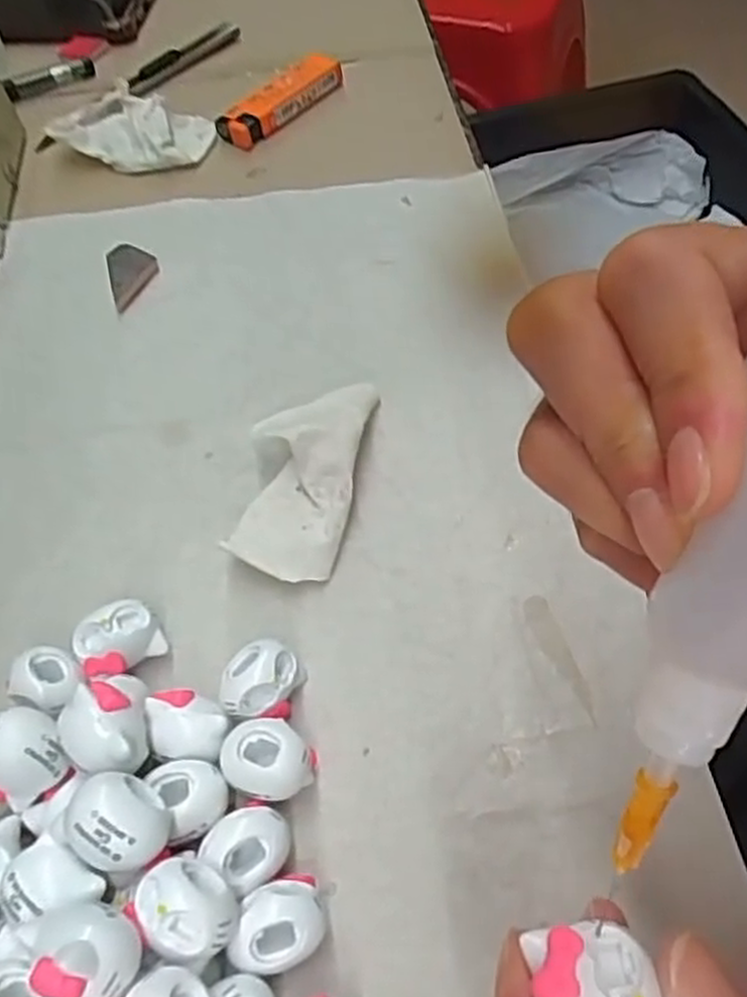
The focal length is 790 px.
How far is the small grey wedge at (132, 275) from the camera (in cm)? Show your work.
Opposite edges: (123, 243), (123, 314)
Physical size ≈ 3.2 cm
Size in the image = 314 − 243 = 71 px
Distance from the camera = focal length × physical size ÷ size in the image = 790 × 3.2 ÷ 71 = 35.6 cm
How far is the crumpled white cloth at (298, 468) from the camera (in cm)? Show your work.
Opposite edges: (344, 387), (291, 583)
Physical size ≈ 7.4 cm
Size in the image = √((344 − 291)² + (583 − 387)²) = 203 px
Distance from the camera = focal length × physical size ÷ size in the image = 790 × 7.4 ÷ 203 = 28.8 cm
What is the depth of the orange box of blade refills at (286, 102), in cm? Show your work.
Opposite edges: (224, 141), (337, 60)
Physical size ≈ 7.7 cm
Size in the image = √((337 − 224)² + (141 − 60)²) = 139 px
Distance from the camera = focal length × physical size ÷ size in the image = 790 × 7.7 ÷ 139 = 43.8 cm
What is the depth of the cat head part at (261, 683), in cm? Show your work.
Opposite edges: (220, 679), (304, 679)
Physical size ≈ 2.6 cm
Size in the image = 304 − 220 = 84 px
Distance from the camera = focal length × physical size ÷ size in the image = 790 × 2.6 ÷ 84 = 24.5 cm
